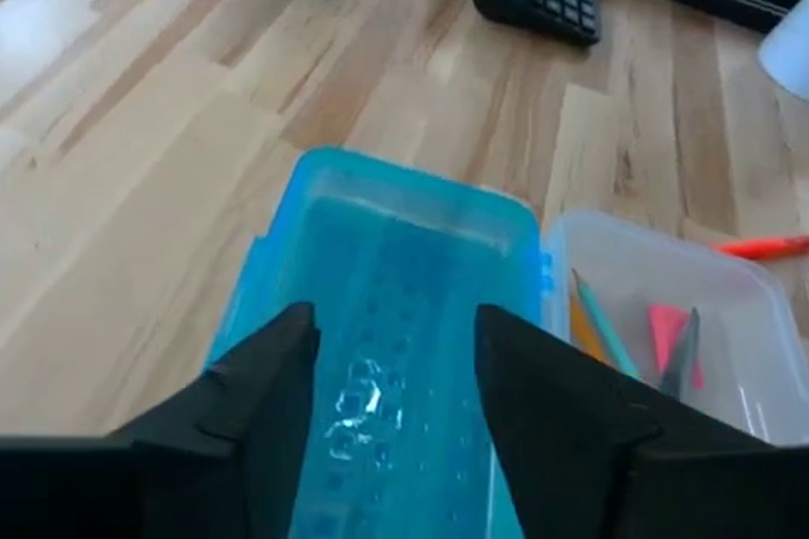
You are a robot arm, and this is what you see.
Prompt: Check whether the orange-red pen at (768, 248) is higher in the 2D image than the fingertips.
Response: Yep.

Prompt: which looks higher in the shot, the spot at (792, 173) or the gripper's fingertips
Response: In the shot, the spot at (792, 173) appears higher than the gripper's fingertips.

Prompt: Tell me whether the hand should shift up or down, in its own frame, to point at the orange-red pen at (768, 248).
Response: You'd move down.

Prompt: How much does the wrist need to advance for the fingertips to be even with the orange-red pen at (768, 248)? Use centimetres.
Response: Looks like 24.0 centimetres.

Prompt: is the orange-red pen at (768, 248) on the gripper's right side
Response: Yep.

